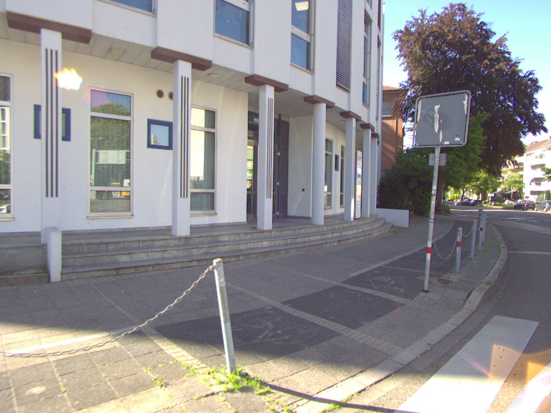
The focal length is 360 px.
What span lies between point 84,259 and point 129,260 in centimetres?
73

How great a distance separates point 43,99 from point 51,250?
2.44 meters

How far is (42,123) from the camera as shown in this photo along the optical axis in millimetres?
5781

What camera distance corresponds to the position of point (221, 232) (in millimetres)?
7943

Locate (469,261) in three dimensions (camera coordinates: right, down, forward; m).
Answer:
(4.27, 1.18, 8.38)

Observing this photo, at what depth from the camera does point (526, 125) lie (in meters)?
33.8

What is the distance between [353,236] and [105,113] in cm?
732

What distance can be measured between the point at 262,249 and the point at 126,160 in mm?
3659

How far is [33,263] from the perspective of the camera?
5672 millimetres

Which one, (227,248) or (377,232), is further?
(377,232)

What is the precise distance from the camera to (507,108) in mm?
29830

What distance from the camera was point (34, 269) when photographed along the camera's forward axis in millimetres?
5593

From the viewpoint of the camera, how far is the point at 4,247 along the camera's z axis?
5.45 meters

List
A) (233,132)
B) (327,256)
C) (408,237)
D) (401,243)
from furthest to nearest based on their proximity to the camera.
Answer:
(408,237)
(401,243)
(233,132)
(327,256)

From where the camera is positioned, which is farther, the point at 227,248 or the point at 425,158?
the point at 425,158

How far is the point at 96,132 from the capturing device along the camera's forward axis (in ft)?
25.1

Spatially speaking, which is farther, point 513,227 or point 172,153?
point 513,227

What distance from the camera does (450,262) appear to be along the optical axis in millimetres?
8306

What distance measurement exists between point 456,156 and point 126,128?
68.2ft

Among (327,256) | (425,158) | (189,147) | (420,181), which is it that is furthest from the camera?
(420,181)

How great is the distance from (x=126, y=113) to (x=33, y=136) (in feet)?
6.71

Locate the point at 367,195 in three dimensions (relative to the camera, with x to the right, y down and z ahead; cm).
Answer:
(369, -44, 1500)

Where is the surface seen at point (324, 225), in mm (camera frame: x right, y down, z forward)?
(1433, 537, 10898)
